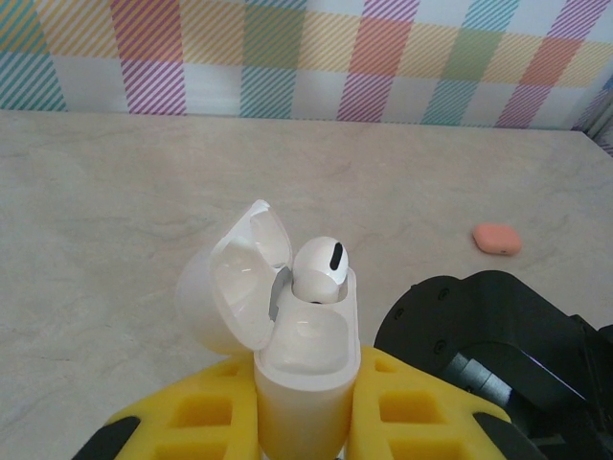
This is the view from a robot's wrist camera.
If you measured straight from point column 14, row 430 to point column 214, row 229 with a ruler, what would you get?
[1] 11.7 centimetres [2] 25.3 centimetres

2

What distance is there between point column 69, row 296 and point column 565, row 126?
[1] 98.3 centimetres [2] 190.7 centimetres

1

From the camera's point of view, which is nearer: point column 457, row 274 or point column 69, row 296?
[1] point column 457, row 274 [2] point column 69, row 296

2

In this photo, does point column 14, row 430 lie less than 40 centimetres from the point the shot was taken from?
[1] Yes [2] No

1

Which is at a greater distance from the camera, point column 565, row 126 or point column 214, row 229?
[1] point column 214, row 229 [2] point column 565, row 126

2

